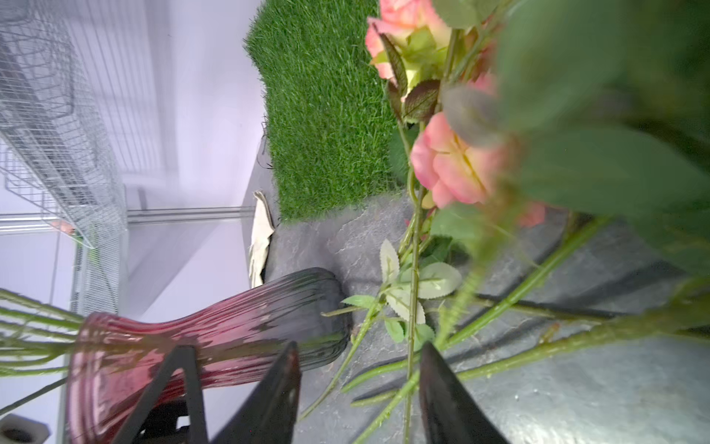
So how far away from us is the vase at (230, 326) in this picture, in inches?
9.6 in

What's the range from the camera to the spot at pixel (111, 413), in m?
0.189 m

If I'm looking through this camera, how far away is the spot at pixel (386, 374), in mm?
238 mm

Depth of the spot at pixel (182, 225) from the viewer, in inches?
31.2 in

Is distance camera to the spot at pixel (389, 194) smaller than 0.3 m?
yes

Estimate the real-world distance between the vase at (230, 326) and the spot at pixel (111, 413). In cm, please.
9.2 cm

